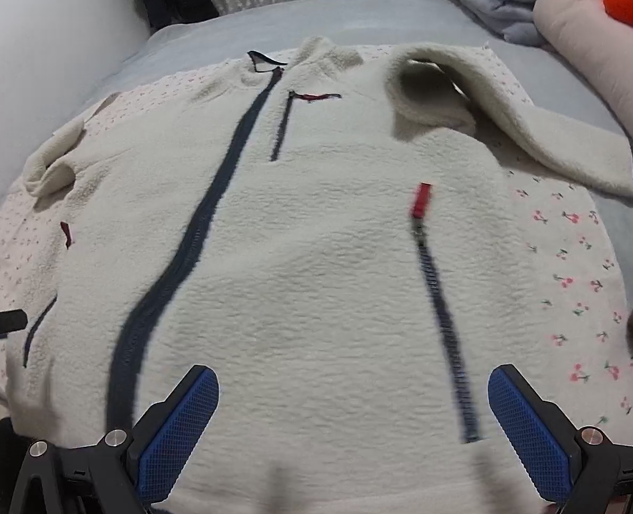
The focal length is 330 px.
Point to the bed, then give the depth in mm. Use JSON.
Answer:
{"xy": [330, 16], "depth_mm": 767}

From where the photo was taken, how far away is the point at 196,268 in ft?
0.728

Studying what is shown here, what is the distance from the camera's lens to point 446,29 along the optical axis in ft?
1.959

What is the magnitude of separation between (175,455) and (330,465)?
9.5cm

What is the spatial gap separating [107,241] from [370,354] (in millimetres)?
261

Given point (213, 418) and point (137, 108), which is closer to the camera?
point (213, 418)

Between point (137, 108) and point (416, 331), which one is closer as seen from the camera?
point (416, 331)

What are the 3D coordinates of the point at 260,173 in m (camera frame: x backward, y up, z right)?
(-0.289, 0.077, -0.052)

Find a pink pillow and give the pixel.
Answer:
(596, 39)

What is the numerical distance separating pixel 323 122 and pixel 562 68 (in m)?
0.531

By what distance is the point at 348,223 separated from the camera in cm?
22.7

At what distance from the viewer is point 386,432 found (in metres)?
0.145

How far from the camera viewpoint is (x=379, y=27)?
2.084 feet

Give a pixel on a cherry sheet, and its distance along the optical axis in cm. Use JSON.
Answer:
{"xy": [578, 268], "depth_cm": 19.2}

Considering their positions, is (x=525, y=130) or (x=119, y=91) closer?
(x=525, y=130)

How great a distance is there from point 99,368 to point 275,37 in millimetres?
808

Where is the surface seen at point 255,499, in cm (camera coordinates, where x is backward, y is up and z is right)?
(-12.6, -11.9, -3.5)

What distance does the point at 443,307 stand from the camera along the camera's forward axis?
0.584 ft

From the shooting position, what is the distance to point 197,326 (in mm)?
188

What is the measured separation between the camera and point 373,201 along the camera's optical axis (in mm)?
237
